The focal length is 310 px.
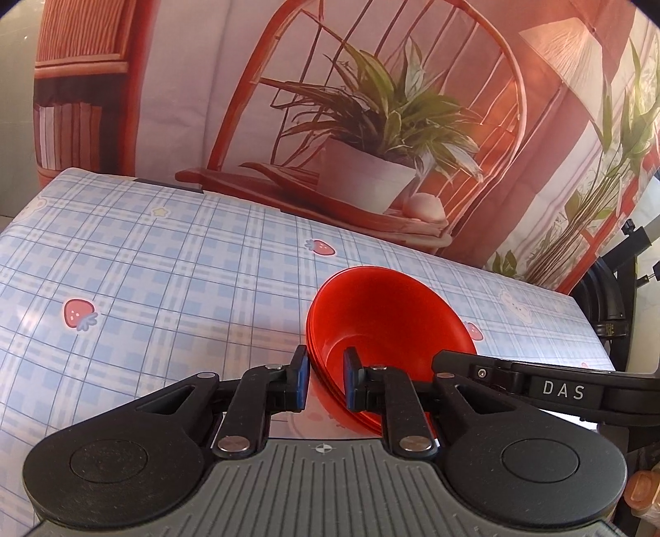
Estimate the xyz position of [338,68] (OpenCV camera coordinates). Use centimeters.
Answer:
(1.7, -24.5, 30.0)

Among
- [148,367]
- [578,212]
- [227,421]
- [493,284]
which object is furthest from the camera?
[578,212]

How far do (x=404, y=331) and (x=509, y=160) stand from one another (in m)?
0.38

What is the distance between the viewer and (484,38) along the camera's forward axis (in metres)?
0.26

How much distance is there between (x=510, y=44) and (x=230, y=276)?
1.466 feet

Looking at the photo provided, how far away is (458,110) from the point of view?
1.126 ft

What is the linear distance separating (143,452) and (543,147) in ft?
1.90

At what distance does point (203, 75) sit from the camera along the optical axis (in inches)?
11.29

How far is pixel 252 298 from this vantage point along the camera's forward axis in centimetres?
23.1

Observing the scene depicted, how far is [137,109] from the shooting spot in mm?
293

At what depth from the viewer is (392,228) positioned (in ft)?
1.58

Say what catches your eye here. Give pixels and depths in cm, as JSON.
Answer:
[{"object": "table", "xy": [164, 269], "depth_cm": 21.7}]

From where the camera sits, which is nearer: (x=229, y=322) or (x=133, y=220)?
(x=229, y=322)

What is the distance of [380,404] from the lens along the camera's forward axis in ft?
0.32

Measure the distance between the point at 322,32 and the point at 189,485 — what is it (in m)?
0.38

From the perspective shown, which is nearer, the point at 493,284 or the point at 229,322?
the point at 229,322

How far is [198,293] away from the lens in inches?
8.44

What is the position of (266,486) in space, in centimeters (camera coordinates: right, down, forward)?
(-1.1, 3.9, 4.7)
